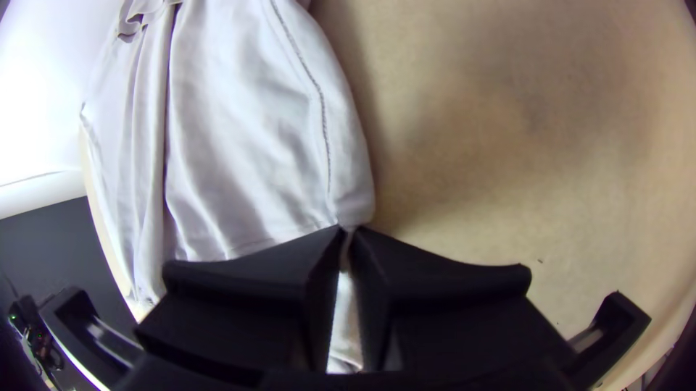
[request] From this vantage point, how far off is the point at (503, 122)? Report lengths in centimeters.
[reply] 8 centimeters
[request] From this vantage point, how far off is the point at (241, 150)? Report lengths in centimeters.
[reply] 13 centimeters
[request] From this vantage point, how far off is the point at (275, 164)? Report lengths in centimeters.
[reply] 12 centimeters
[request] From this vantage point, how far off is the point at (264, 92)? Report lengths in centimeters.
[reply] 11 centimeters
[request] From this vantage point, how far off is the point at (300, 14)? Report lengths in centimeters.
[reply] 10 centimeters
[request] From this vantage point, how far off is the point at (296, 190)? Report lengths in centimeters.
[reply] 12 centimeters
